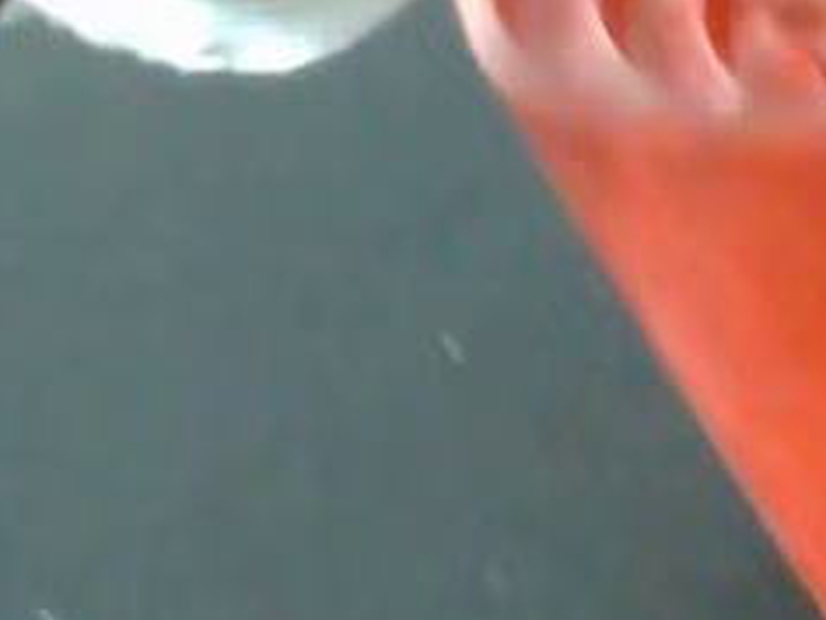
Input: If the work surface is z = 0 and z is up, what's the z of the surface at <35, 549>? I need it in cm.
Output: Its height is 0.0 cm.
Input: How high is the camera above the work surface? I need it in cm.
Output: The camera is at 9.9 cm.
